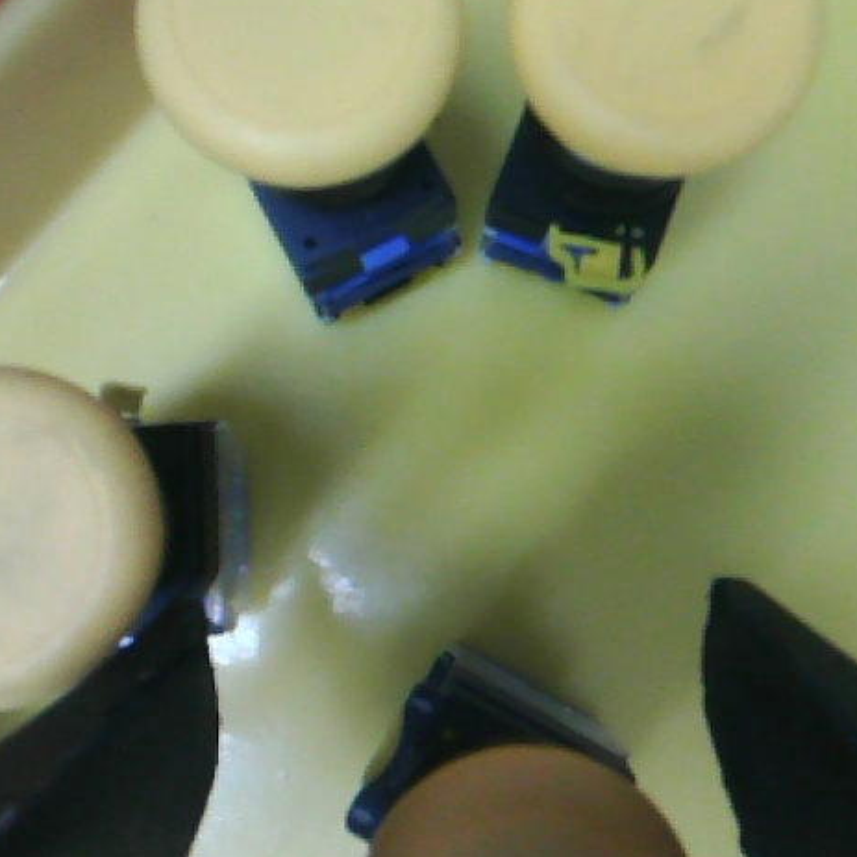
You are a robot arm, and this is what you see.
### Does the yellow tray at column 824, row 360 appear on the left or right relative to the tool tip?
The yellow tray at column 824, row 360? right.

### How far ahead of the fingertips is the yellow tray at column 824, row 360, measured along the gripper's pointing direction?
7.7 centimeters.

